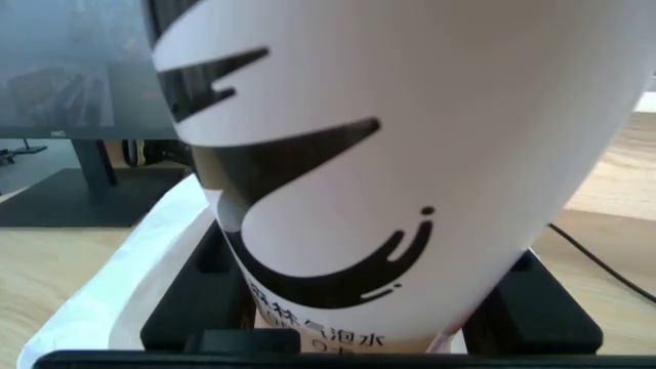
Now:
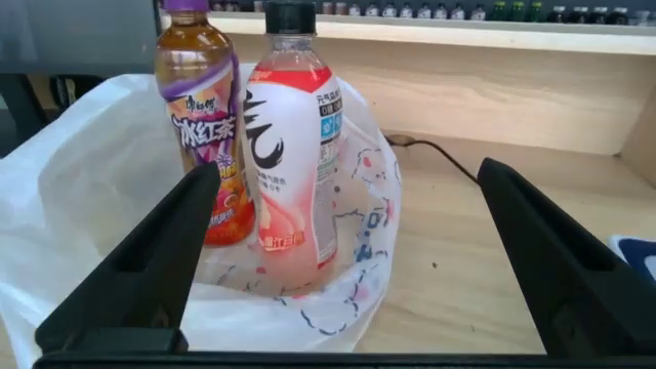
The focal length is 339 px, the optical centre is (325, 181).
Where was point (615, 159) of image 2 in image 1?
out of view
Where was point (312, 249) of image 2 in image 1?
out of view
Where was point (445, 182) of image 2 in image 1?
[580, 277]
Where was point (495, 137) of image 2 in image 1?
[626, 211]
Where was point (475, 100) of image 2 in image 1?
[598, 166]
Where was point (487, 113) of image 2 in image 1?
[615, 181]
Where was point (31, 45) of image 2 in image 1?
[110, 111]
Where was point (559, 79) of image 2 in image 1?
out of view
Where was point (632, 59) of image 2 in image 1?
out of view
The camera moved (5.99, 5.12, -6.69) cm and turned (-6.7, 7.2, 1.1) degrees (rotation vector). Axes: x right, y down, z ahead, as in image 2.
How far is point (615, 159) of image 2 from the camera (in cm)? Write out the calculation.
In image 1: out of view, so can't triangulate
Depth by eye ≈ 52.8 cm
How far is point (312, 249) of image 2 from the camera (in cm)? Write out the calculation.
In image 1: out of view, so can't triangulate
Depth by eye ≈ 27.3 cm
